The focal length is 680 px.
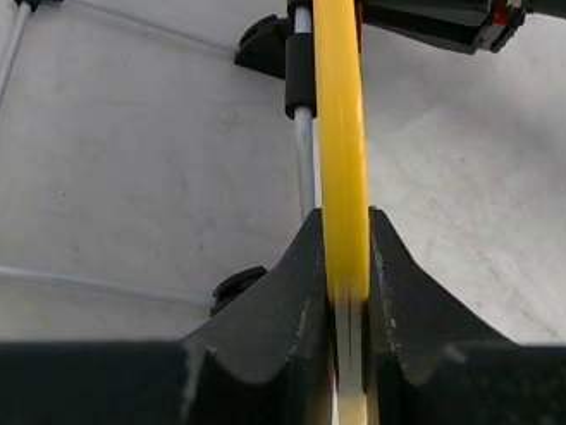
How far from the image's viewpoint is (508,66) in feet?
1.563

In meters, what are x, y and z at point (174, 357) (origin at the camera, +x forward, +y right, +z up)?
(0.036, -0.005, -0.007)

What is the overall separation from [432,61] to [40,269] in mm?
284

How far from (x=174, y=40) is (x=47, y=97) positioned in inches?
3.05

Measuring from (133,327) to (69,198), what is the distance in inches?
2.35

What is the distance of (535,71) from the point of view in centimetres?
48.9

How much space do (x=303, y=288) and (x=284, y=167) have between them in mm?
243

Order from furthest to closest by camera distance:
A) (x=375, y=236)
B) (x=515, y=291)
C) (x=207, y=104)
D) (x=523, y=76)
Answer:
(x=523, y=76)
(x=515, y=291)
(x=207, y=104)
(x=375, y=236)

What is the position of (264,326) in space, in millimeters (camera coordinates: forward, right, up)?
(86, -2, -14)

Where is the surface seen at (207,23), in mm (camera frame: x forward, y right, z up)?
(369, -41, 104)

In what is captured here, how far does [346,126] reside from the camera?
88 millimetres

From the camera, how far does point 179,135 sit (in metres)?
0.323

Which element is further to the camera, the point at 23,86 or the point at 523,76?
the point at 523,76

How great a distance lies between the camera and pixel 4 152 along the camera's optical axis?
0.284m

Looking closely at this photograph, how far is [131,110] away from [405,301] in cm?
25.0

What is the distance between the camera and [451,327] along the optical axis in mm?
83

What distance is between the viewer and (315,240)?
0.402 feet

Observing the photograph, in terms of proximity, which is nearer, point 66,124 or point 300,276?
point 300,276

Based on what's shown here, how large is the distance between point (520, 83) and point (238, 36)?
221 millimetres

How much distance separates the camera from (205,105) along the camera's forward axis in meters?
0.339

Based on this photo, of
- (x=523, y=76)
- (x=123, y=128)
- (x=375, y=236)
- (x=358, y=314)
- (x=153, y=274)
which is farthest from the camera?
(x=523, y=76)

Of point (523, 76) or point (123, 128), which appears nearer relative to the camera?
point (123, 128)

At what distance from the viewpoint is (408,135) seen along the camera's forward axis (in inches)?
15.36
